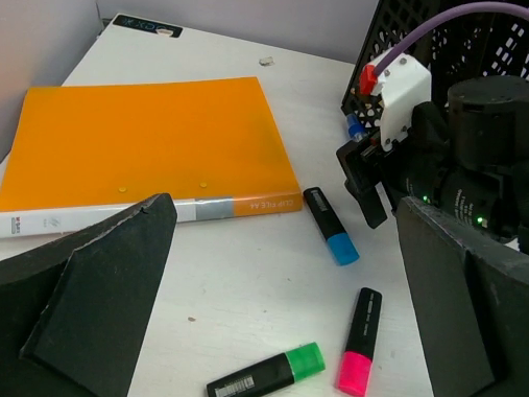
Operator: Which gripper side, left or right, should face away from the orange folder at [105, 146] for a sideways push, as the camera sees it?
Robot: right
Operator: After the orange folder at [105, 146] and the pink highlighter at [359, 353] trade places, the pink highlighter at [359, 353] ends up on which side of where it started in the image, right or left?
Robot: left
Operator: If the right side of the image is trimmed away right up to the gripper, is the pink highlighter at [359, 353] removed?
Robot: yes
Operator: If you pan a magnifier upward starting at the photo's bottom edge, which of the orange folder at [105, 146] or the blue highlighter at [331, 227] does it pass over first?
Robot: the blue highlighter
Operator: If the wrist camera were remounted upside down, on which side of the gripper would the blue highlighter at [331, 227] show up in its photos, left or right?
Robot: left
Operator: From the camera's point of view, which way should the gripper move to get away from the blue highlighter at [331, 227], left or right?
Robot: left
